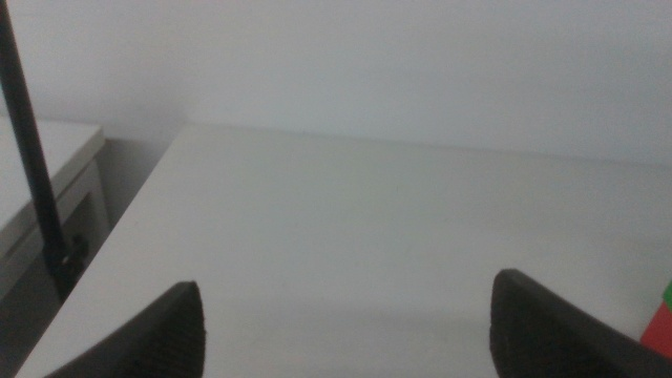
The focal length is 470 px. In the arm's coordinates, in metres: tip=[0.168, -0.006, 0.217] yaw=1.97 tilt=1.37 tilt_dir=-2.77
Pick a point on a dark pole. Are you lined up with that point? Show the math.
Dark pole: pixel (29, 158)
Going straight down, the gripper lands: below the picture
Offset right in the picture ≈ -0.256 m
Offset up in the picture ≈ 0.286 m
Picture right, in the arm's axes = (cos(yaw), sin(yaw)) = (cos(1.97), sin(1.97)) = (-0.389, 0.921)
Picture up, in the arm's axes = (-sin(yaw), cos(yaw)) = (-0.921, -0.389)
Move = offset right × picture right + offset up × picture up = -0.256 × (-0.389, 0.921) + 0.286 × (-0.921, -0.389) = (-0.164, -0.347) m
Goal = tip + move = (0.168, -0.006) + (-0.164, -0.347) = (0.004, -0.353) m
Length of the move = √((-0.164)² + (-0.347)²) = 0.384 m
Lined up (within 0.02 m)? 0.384 ≥ 0.02, so no
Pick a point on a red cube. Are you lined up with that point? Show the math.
Red cube: pixel (663, 335)
Going straight down, the gripper lands: below the picture
Offset right in the picture ≈ 0.252 m
Offset up in the picture ≈ 0.148 m
Picture right, in the arm's axes = (cos(yaw), sin(yaw)) = (cos(1.97), sin(1.97)) = (-0.389, 0.921)
Picture up, in the arm's axes = (-sin(yaw), cos(yaw)) = (-0.921, -0.389)
Move = offset right × picture right + offset up × picture up = 0.252 × (-0.389, 0.921) + 0.148 × (-0.921, -0.389) = (-0.234, 0.175) m
Goal = tip + move = (0.168, -0.006) + (-0.234, 0.175) = (-0.066, 0.169) m
Length of the move = √((-0.234)² + 0.175²) = 0.292 m
Lined up (within 0.02 m)? 0.292 ≥ 0.02, so no
